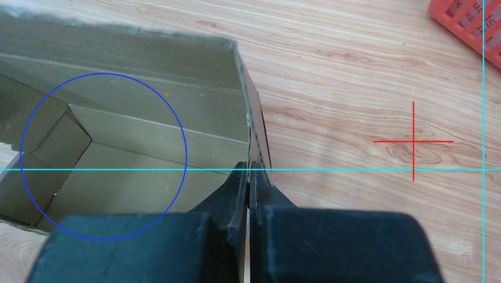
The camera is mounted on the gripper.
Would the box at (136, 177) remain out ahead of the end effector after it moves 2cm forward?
Yes
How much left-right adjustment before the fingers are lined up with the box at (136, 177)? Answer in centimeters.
Probably 9.9cm left.
